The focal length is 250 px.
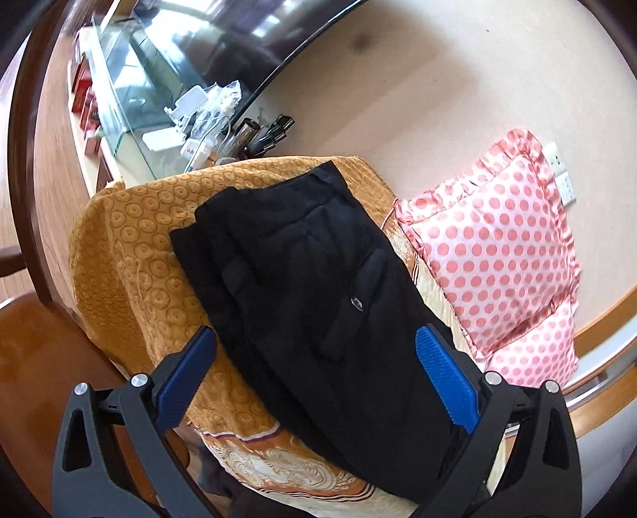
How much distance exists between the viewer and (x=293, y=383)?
0.356 feet

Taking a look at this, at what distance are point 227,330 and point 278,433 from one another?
0.07 metres

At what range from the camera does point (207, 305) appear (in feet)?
0.38

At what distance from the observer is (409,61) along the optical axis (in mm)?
447

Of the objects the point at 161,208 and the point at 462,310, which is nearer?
the point at 161,208

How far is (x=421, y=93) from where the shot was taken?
0.48m

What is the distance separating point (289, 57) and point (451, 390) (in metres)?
0.62

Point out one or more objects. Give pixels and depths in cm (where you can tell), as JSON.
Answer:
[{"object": "cluttered glass stand", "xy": [159, 104]}, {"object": "orange patterned cover", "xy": [131, 255], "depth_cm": 10.1}]

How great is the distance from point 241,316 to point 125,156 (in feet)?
2.02

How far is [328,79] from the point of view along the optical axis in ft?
1.80

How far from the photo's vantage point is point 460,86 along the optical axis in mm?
425

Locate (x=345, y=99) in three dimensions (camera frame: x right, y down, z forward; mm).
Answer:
(76, -439, 559)

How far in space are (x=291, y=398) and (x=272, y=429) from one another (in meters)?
0.03

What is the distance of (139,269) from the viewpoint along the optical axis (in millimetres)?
102

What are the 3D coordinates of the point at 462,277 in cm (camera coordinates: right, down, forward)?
(32.8, 3.9, 48.5)

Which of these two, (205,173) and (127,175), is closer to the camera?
(205,173)

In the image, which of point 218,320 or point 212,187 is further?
point 212,187

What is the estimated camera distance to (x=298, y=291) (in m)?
0.13
